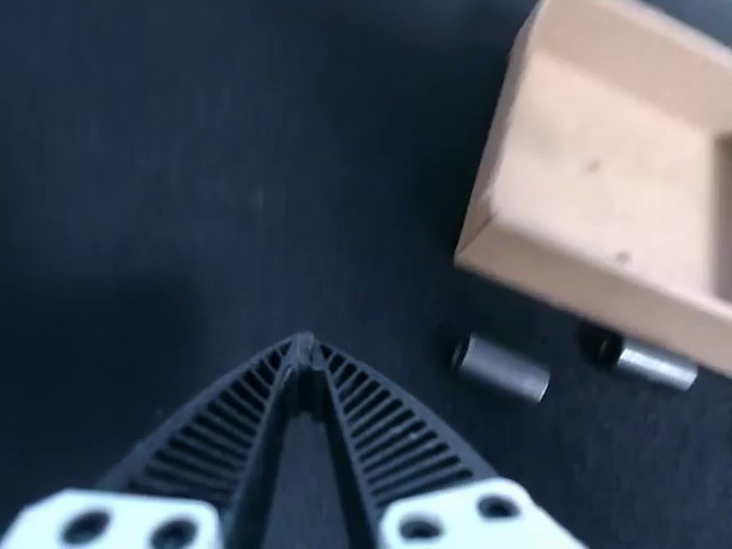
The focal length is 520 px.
Measured from the camera, the box wall at x=549, y=292 is 0.212m away.
Measured from the camera, the surface at x=184, y=50 is 0.237m away.
Measured from the camera, the surface at x=144, y=212 is 0.198m away.
Measured from the camera, the surface at x=261, y=431 is 0.093m away.
Measured from the camera, the surface at x=156, y=212 is 0.199m away.
Measured from the camera, the surface at x=212, y=31 is 0.246m away.
The distance between the lens and the surface at x=677, y=418 is 0.208m.
